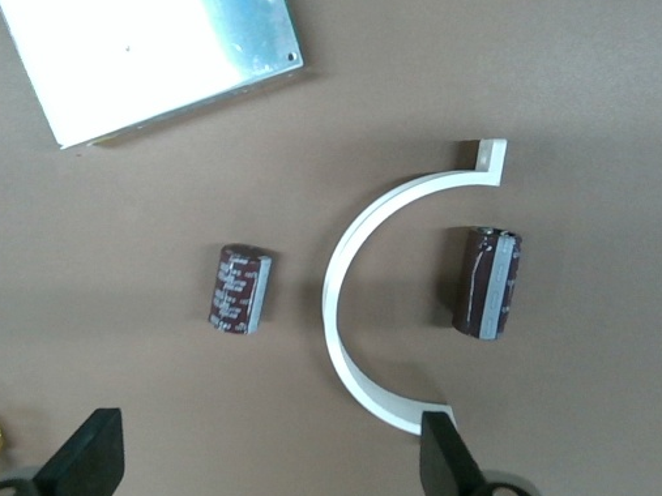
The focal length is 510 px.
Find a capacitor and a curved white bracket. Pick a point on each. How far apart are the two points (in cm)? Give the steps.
Capacitor: at (491, 251), depth ≈ 28.2 cm
Curved white bracket: at (401, 411), depth ≈ 31.7 cm
Offset in the image plane ≈ 11.0 cm
Depth offset = 31.7 − 28.2 = 3.5 cm
Straight-line distance = √(offset in the image plane² + depth offset²) = √(11.0² + 3.5²) = 11.5 cm
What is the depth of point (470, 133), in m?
0.293
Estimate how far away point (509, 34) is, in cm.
28.0
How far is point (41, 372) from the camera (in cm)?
32.8
